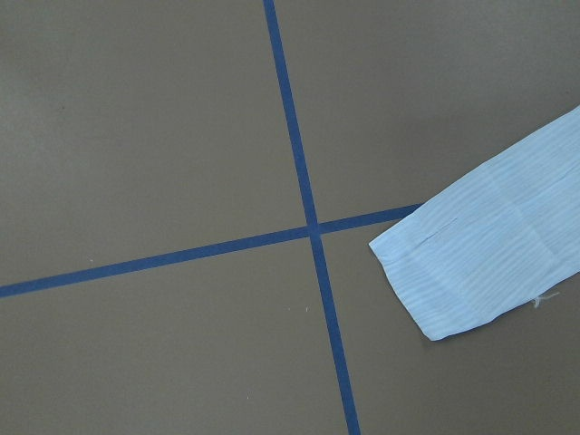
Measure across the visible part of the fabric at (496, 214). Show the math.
Actual size ≈ 12.0 cm
Edges: (471, 172), (543, 292)
Size in the image = √((543 − 471)² + (292 − 172)²) = 140 px
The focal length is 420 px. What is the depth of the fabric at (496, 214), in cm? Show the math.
Depth = focal length × actual size ÷ size in the image = 420 × 12.0 ÷ 140 = 36.0 cm
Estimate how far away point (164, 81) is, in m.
0.395
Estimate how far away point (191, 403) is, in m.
0.361
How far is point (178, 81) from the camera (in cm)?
39.5
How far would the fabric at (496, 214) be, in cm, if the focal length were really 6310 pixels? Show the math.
Depth = focal length × actual size ÷ size in the image = 6310 × 12.0 ÷ 140 = 540.9 cm
